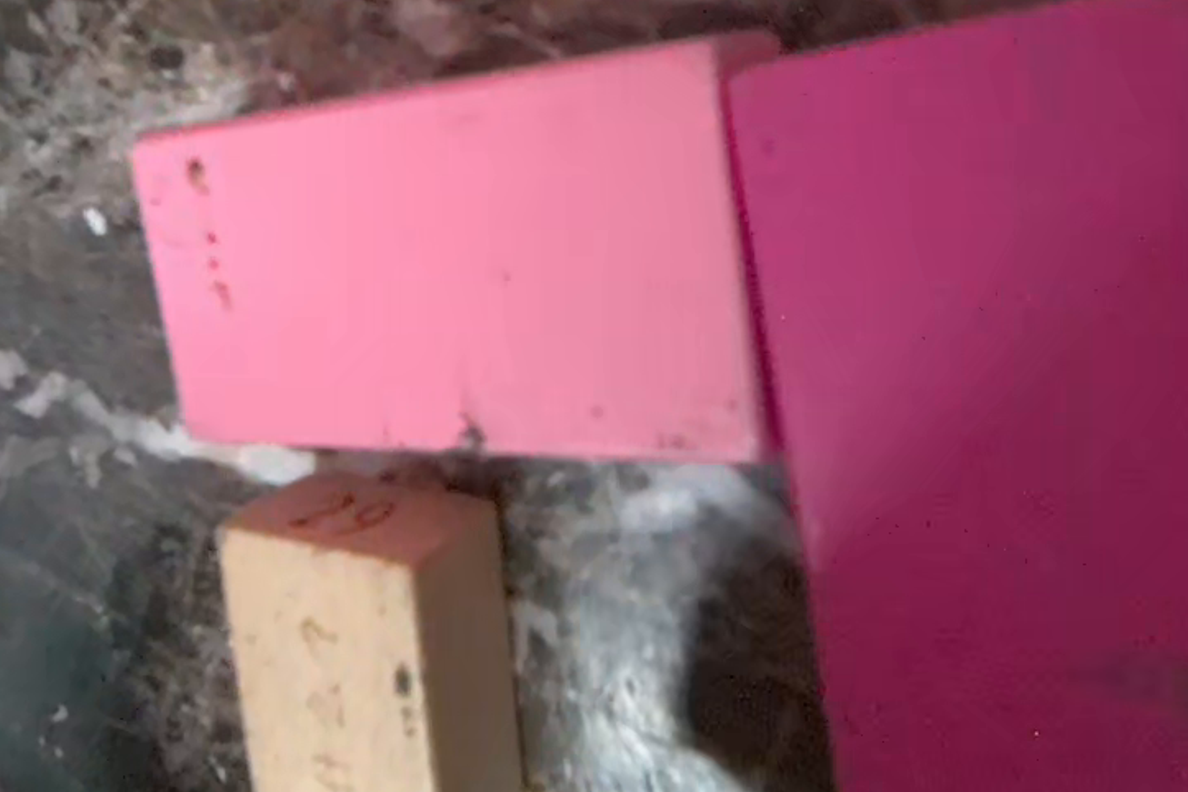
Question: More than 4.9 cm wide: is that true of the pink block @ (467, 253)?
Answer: no

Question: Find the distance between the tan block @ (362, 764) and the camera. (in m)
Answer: The depth is 0.107 m.

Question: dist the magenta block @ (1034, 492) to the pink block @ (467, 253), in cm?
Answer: Best guess: 4.4 cm.

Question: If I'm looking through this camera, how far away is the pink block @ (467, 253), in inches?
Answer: I'd say 3.4 in.

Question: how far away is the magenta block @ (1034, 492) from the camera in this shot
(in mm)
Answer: Roughly 70 mm.

